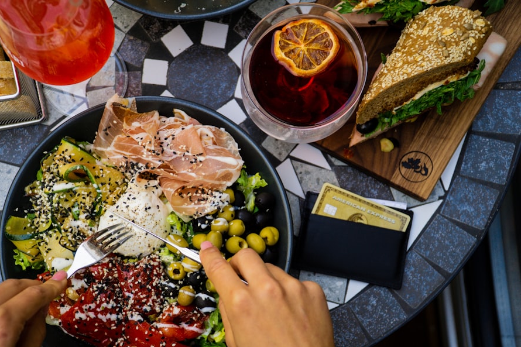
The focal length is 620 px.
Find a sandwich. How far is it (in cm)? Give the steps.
Location: (424, 69)
Edges: (349, 143), (480, 16)
Size in pixels = sqrt((480 - 349)^2 + (143 - 16)^2) = 182 px
Physical size ≈ 16.0 cm
Depth = focal length * physical size / size in pixels = 620 * 16.0 / 182 = 54.5 cm
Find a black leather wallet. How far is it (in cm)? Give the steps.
Location: (350, 248)
Edges: (299, 234), (404, 263)
Size in pixels = sqrt((404 - 299)^2 + (263 - 234)^2) = 109 px
Physical size ≈ 9.9 cm
Depth = focal length * physical size / size in pixels = 620 * 9.9 / 109 = 56.3 cm
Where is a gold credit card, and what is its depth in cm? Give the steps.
Location: (357, 209)
Edges: (318, 197), (408, 224)
Size in pixels = sqrt((408 - 318)^2 + (224 - 197)^2) = 94 px
Physical size ≈ 8.6 cm
Depth = focal length * physical size / size in pixels = 620 * 8.6 / 94 = 56.7 cm
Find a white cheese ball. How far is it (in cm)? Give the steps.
Location: (141, 215)
Edges: (139, 256), (140, 185)
Size in pixels = sqrt((140 - 139)^2 + (256 - 185)^2) = 71 px
Physical size ≈ 6.3 cm
Depth = focal length * physical size / size in pixels = 620 * 6.3 / 71 = 55.0 cm
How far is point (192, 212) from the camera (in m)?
0.54
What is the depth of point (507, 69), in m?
0.57
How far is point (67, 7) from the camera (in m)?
0.46
